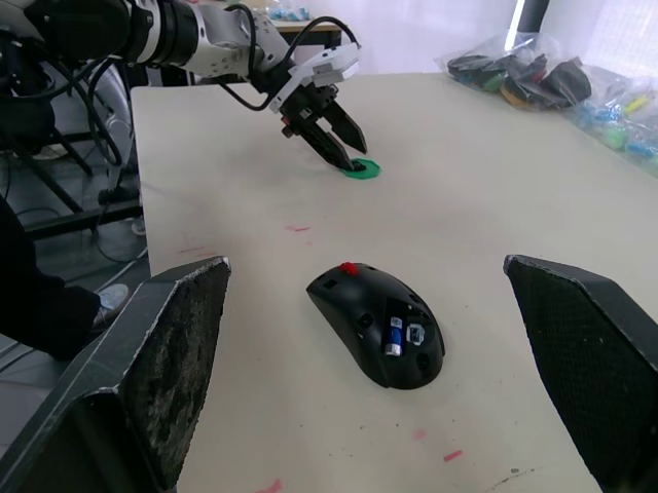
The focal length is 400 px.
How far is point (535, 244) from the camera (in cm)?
36.3
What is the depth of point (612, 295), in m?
0.071
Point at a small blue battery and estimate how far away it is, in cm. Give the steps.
Position in the image: (394, 334)
Edges: (392, 355), (395, 318)
Span in the image = sqrt((395 - 392)^2 + (355 - 318)^2) = 37 px
Physical span ≈ 2.4 cm
Distance from the camera = focal length * physical span / span in the image = 400 * 2.4 / 37 = 25.9 cm
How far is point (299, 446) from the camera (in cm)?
20.8
